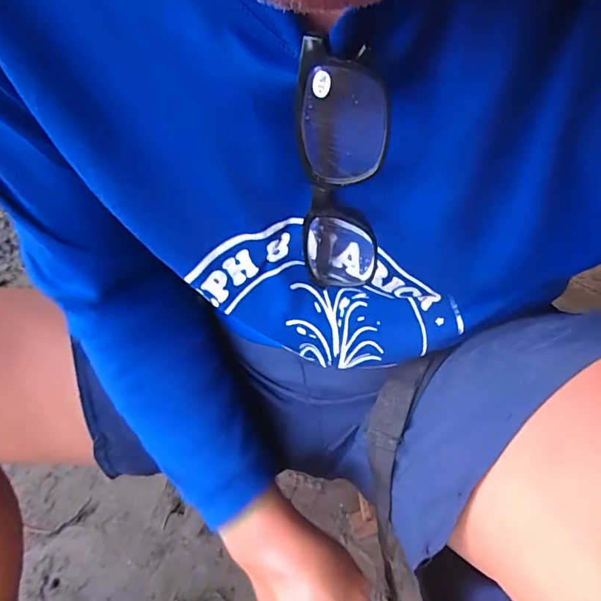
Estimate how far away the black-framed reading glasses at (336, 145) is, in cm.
22.7
